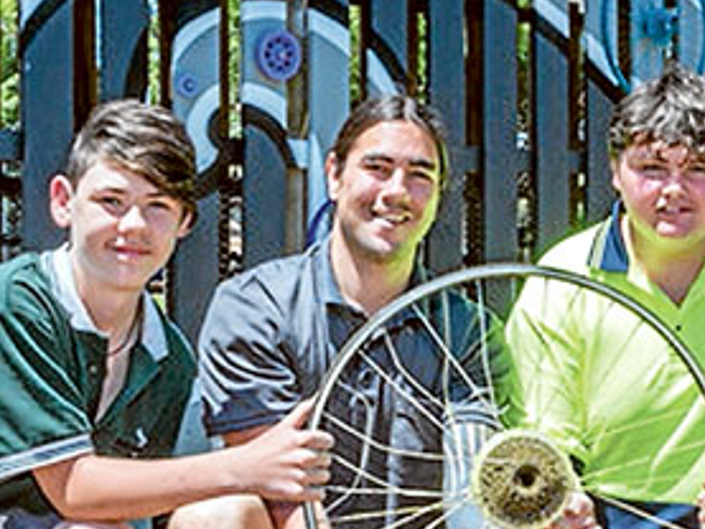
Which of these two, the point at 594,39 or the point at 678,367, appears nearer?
the point at 678,367

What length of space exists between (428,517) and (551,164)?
13.0 ft

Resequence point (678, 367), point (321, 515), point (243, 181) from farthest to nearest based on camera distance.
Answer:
point (243, 181)
point (678, 367)
point (321, 515)

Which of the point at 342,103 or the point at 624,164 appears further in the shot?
the point at 342,103

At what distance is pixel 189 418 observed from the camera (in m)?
5.83

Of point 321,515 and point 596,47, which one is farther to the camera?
point 596,47

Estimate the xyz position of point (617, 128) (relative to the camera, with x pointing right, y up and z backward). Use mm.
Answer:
(554, 285, -3881)

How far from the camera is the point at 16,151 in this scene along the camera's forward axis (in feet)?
20.0

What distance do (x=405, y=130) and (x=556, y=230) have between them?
406 cm

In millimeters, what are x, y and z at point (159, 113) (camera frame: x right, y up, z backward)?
(-363, 285, -3555)

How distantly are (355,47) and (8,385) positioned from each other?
586 cm

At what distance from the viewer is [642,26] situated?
25.7ft

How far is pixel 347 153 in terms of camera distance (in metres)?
3.67

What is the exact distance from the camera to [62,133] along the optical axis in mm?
6122

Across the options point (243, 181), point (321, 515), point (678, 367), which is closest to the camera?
point (321, 515)

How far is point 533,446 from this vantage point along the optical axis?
11.3 ft

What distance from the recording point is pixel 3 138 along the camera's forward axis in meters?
6.07

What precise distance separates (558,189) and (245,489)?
4491 millimetres

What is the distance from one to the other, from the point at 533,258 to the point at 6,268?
4452 millimetres

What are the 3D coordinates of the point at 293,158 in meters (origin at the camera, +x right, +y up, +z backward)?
(-0.21, 0.38, -6.73)

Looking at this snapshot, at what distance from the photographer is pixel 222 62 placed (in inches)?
271

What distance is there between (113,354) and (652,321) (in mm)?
1016

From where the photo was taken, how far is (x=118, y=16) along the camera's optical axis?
6302 millimetres
